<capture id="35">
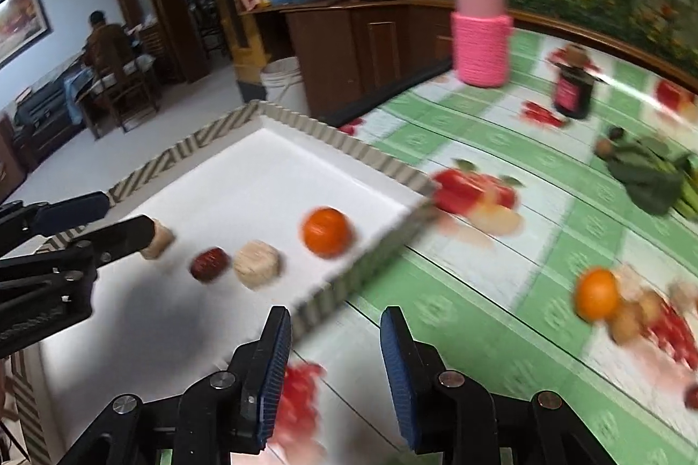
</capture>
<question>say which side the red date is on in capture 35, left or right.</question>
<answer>left</answer>
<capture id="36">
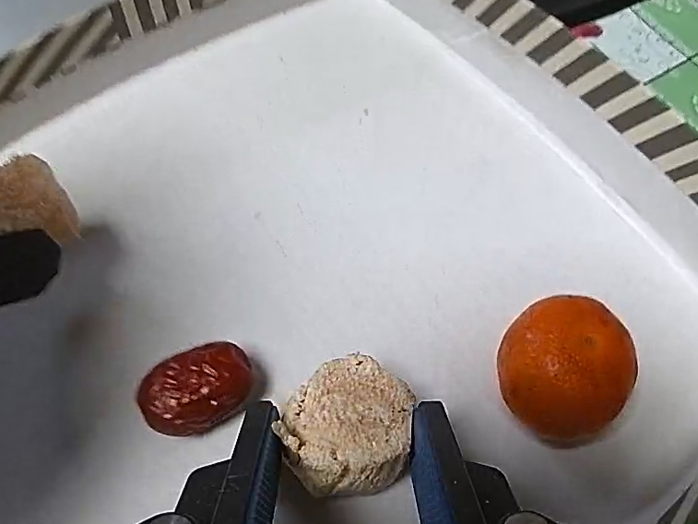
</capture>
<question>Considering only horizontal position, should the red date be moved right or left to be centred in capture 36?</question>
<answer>right</answer>
